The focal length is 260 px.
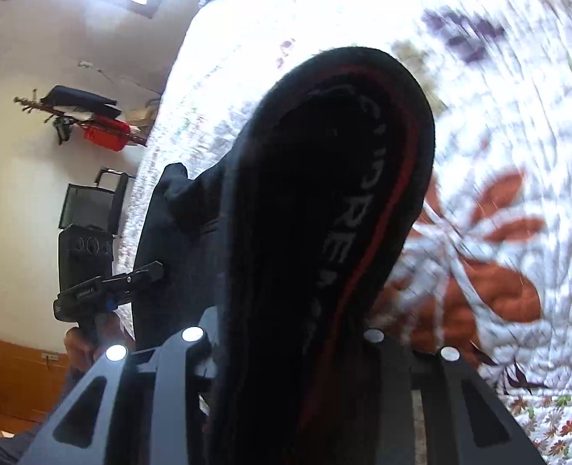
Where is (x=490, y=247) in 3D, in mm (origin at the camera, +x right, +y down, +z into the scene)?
(135, 11, 132)

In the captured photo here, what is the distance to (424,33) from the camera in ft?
0.600

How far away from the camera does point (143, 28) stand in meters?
1.523

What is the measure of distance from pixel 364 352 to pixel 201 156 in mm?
520

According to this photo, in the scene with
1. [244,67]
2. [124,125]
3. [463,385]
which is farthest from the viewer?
[124,125]

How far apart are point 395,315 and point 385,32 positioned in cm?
30.4

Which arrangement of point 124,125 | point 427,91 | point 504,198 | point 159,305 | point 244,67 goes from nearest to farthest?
1. point 504,198
2. point 427,91
3. point 159,305
4. point 244,67
5. point 124,125

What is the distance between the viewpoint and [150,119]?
215.9 centimetres

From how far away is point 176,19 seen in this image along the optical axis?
153.3 cm

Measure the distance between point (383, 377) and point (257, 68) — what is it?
0.533 metres

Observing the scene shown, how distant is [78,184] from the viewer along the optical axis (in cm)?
184.5

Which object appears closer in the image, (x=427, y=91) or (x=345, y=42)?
(x=427, y=91)

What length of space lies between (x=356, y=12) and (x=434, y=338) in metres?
0.411

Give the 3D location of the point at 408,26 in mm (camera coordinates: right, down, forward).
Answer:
(140, -231, 199)

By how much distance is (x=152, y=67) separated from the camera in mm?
2022

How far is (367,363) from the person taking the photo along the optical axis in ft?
0.256

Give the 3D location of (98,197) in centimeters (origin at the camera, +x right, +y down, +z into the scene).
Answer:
(-171.2, -30.6, 190.7)

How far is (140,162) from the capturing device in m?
2.320

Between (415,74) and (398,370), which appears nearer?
(398,370)

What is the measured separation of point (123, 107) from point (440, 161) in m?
2.918

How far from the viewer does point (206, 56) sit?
0.759 meters

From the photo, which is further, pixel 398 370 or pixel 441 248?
pixel 441 248

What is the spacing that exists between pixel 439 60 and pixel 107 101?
2345 millimetres
